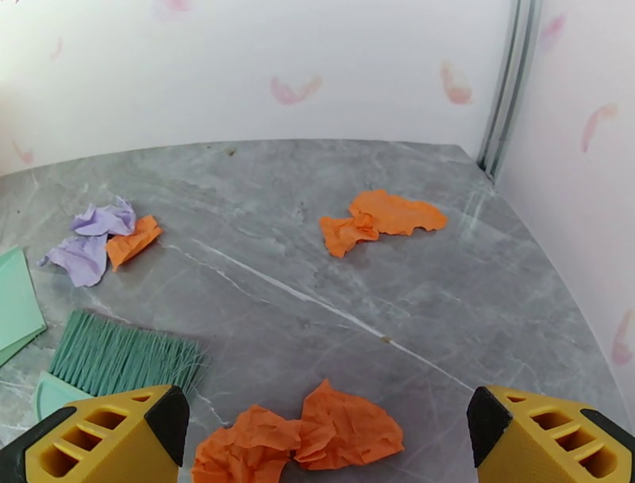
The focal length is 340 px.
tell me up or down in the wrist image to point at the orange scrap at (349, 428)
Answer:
Down.
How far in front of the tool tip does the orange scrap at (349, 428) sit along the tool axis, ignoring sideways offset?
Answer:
Approx. 4.2 cm.
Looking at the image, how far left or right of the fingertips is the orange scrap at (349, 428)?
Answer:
Right: 1.1 cm.
